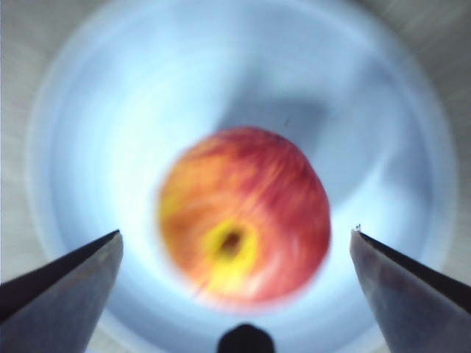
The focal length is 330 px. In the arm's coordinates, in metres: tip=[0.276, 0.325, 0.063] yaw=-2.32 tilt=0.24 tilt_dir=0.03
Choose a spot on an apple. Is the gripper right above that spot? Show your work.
Apple: at (246, 235)
Going straight down, the gripper lands at: (241, 239)
Offset right in the image ≈ 0.005 m
Offset up in the image ≈ 0.008 m
Image right, in the arm's axes = (cos(yaw), sin(yaw)) = (cos(-2.32), sin(-2.32)) = (-0.681, -0.732)
Image up, in the arm's axes = (-sin(yaw), cos(yaw)) = (0.732, -0.681)
Move = offset right · image right + offset up · image up = 0.005 · (-0.681, -0.732) + 0.008 · (0.732, -0.681) = (0.002, -0.009) m
New position = tip + move = (0.276, 0.325) + (0.002, -0.009) = (0.278, 0.316) m
Distance to move = √(0.002² + (-0.009)²) = 0.009 m
Lined up (within 0.02 m)? 0.009 < 0.02, so yes
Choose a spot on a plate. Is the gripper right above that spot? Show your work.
Plate: at (96, 147)
Going straight down, the gripper lands at: (241, 239)
Offset right in the image ≈ -0.091 m
Offset up in the image ≈ 0.029 m
Image right, in the arm's axes = (cos(yaw), sin(yaw)) = (cos(-2.32), sin(-2.32)) = (-0.681, -0.732)
Image up, in the arm's axes = (-sin(yaw), cos(yaw)) = (0.732, -0.681)
Move = offset right · image right + offset up · image up = -0.091 · (-0.681, -0.732) + 0.029 · (0.732, -0.681) = (0.083, 0.047) m
New position = tip + move = (0.276, 0.325) + (0.083, 0.047) = (0.359, 0.372) m
Distance to move = √(0.083² + 0.047²) = 0.095 m
Lined up (within 0.02 m)? 0.095 ≥ 0.02, so no
